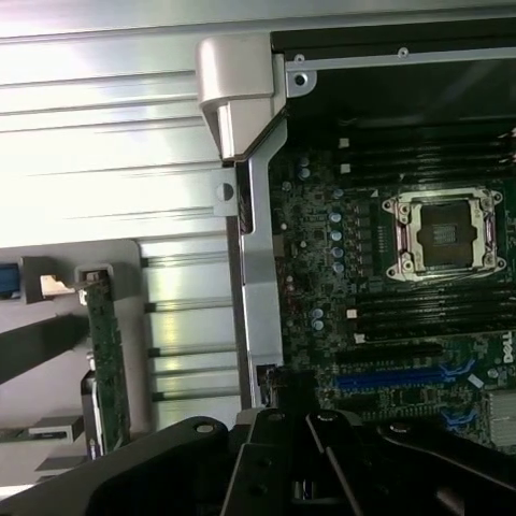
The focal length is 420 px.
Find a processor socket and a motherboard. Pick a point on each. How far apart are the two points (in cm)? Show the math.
Processor socket: at (444, 226), depth ≈ 35.1 cm
Motherboard: at (442, 253), depth ≈ 35.2 cm
Difference across the image ≈ 2.2 cm
Depth difference = 35.2 - 35.1 = 0.1 cm
Total distance = sqrt(difference across the image^2 + depth difference^2) = sqrt(2.2^2 + 0.1^2) = 2.2 cm
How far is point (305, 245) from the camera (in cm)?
34.1
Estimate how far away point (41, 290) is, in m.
0.347
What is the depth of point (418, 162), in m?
0.349
